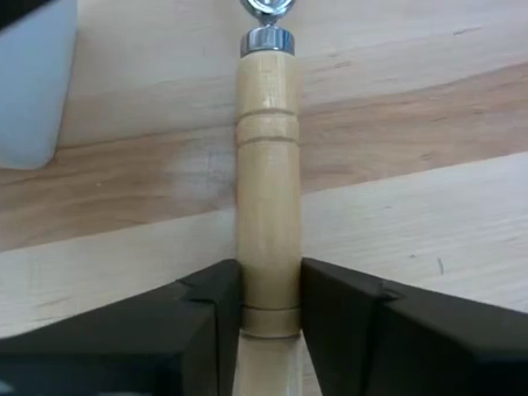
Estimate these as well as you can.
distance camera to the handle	9 cm
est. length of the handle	7 cm
